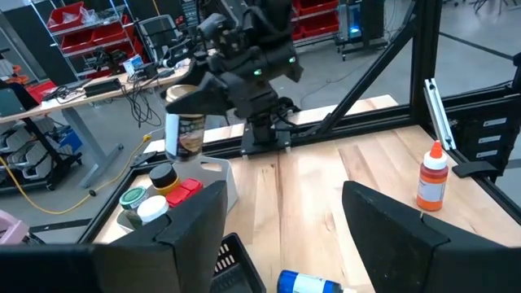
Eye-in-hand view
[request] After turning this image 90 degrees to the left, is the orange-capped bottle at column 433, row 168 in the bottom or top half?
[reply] top
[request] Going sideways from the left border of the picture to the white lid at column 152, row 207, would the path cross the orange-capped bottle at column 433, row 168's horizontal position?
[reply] no
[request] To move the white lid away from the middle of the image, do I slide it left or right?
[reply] left
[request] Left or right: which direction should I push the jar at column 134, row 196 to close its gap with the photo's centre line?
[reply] right
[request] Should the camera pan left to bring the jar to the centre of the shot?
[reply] yes
